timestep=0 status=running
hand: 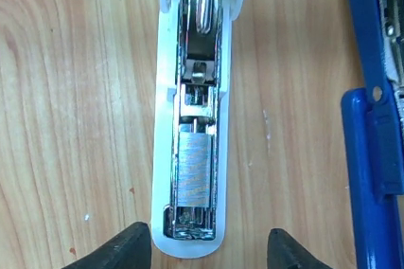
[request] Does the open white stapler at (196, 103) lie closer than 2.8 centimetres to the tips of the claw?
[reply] No
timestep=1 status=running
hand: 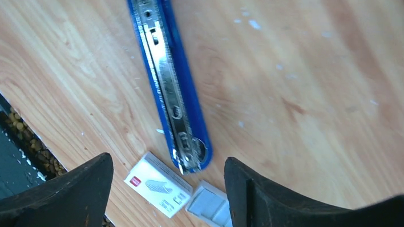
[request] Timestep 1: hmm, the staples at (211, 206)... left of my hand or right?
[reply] Right
